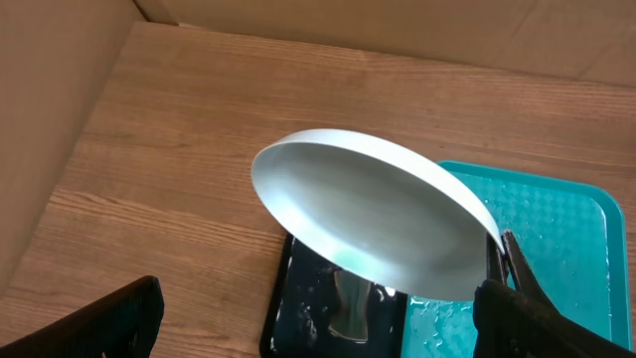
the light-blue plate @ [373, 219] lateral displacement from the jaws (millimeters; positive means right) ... 44
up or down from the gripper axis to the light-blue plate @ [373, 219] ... down
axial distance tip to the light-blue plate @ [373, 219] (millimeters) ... 150
